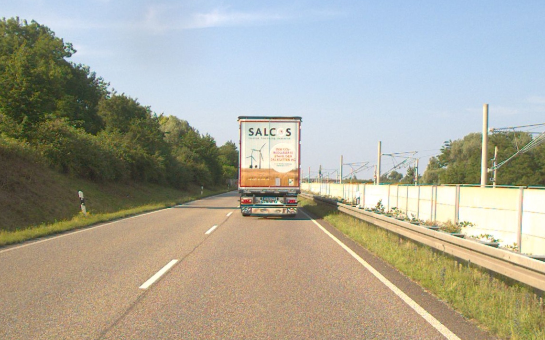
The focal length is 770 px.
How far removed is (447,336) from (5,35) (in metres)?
78.0

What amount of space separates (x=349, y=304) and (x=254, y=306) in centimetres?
121

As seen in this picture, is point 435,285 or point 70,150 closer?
point 435,285

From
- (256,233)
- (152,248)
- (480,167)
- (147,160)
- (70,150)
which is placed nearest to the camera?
(152,248)

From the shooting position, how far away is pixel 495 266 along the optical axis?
10.1 m

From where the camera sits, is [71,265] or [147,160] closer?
[71,265]

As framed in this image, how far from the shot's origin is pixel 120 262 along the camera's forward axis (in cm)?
1429

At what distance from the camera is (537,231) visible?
33.8 metres

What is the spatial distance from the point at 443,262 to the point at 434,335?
4.81m

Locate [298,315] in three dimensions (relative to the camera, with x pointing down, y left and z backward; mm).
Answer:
(1590, -293, -8799)

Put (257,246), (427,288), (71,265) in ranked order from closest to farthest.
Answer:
(427,288) → (71,265) → (257,246)

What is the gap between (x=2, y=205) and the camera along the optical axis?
2774cm

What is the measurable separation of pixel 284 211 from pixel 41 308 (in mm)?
22071

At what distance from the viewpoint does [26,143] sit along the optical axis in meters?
39.0

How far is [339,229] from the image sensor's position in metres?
24.8

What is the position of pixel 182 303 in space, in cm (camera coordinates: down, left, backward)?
(160, 113, -971)

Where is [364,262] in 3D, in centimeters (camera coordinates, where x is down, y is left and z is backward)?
(170, -177, -1482)

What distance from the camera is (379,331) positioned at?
7990mm

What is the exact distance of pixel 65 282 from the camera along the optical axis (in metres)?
11.3

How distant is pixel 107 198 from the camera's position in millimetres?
44791

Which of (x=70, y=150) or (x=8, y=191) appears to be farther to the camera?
(x=70, y=150)

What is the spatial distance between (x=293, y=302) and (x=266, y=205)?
27575mm

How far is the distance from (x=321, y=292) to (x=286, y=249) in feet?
21.3
